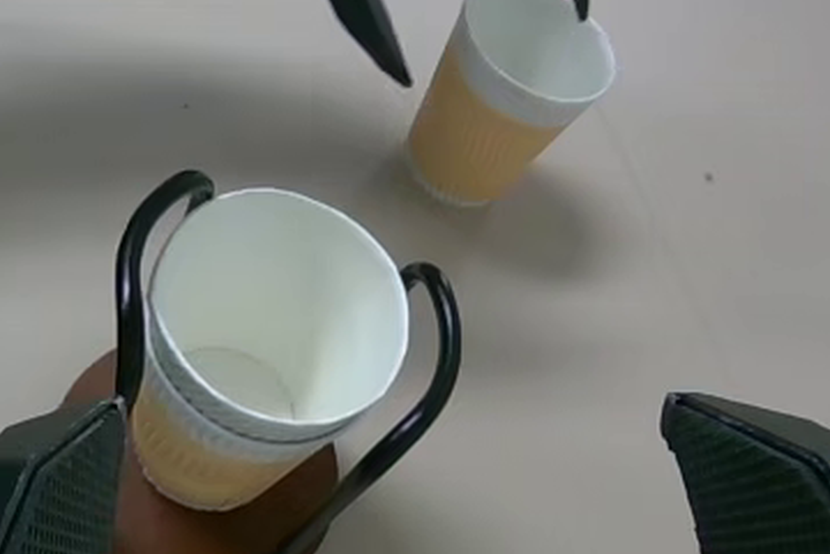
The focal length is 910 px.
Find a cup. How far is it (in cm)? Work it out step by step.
Pixel: (508, 42)
Opposite edges: (448, 45), (547, 142)
Apparent span = sqrt((547 - 448)**2 + (142 - 45)**2) = 139 px
Actual span ~ 6.1 cm
Distance from the camera = focal length * actual span / apparent span = 910 * 6.1 / 139 = 39.9 cm
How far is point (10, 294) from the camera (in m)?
0.346
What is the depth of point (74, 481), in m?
0.086
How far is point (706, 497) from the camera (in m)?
0.097
